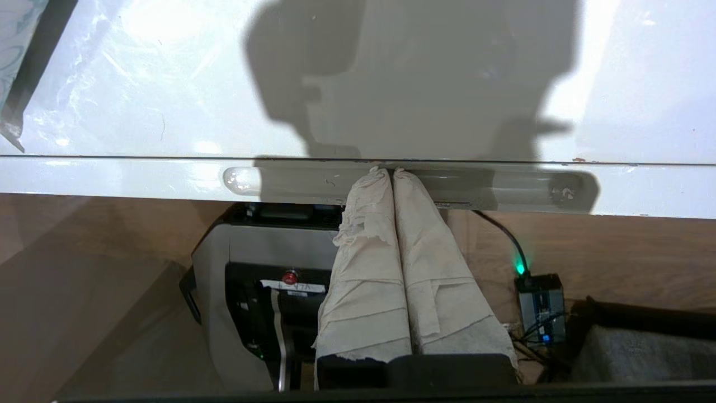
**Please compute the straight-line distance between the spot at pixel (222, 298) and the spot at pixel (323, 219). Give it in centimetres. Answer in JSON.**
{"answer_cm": 31}

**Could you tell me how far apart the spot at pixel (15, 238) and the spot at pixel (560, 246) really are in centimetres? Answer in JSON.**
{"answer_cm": 162}

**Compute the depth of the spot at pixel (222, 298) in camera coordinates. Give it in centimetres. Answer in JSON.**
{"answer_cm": 74}

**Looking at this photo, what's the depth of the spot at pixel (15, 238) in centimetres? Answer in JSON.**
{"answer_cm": 116}

